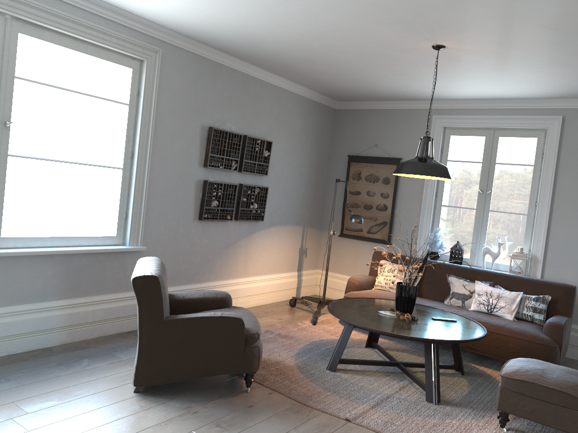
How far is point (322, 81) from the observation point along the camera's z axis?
5831 millimetres

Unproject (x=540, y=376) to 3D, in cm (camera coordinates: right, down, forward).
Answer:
(161, 104, 320)

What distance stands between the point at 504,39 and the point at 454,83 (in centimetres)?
147

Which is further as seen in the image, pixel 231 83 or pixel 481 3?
pixel 231 83

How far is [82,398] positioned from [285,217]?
3.67 m

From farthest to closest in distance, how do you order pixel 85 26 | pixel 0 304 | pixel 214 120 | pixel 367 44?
pixel 214 120
pixel 367 44
pixel 85 26
pixel 0 304

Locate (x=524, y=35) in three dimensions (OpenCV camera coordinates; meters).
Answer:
(1.71, -1.29, 3.64)

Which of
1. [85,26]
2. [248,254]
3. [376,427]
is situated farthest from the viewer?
[248,254]

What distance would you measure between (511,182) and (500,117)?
2.51 ft

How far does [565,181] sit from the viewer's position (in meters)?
5.40

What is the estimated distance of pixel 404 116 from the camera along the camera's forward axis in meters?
6.48

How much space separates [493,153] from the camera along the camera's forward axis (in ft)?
19.3

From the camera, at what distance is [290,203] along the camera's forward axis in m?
6.44

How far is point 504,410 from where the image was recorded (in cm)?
326

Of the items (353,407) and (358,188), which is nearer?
(353,407)

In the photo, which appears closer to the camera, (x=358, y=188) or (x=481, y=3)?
(x=481, y=3)

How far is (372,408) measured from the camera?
3432 mm

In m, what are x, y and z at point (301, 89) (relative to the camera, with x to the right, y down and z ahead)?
(0.16, -1.55, 6.28)

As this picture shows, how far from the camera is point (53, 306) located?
12.9 feet

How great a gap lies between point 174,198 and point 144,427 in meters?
2.45

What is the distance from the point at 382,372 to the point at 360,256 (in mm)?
2716

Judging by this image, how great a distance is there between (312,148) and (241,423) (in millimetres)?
4314

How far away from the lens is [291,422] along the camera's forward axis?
10.2 ft
